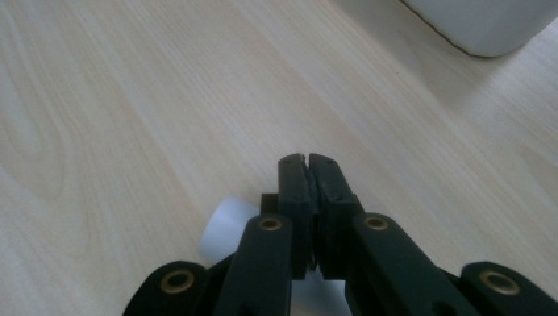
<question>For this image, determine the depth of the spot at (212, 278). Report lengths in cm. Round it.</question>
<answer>The spot at (212, 278) sits about 6 cm away.</answer>
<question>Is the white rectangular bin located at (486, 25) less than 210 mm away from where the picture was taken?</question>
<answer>Yes.</answer>
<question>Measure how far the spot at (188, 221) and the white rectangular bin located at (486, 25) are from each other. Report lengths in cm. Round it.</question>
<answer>Somewhere around 17 cm.</answer>
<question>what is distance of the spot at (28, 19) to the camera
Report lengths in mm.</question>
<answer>The spot at (28, 19) sits about 161 mm away.</answer>
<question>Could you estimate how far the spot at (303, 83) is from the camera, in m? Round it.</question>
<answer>Roughly 0.15 m from the viewpoint.</answer>
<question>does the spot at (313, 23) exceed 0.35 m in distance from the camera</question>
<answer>No.</answer>
